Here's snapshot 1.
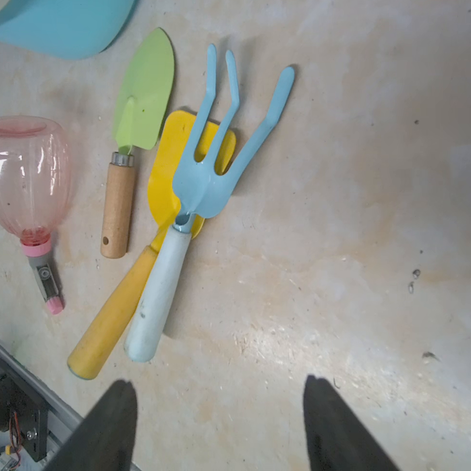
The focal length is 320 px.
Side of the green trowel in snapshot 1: left.
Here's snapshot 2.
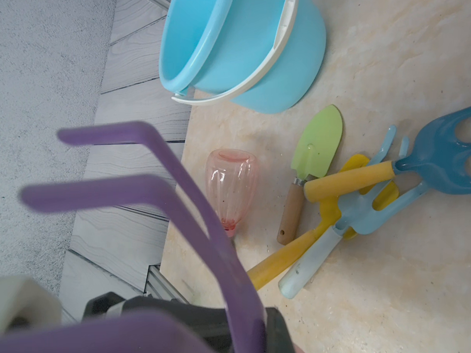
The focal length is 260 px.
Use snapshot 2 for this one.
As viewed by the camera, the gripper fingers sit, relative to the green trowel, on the left.
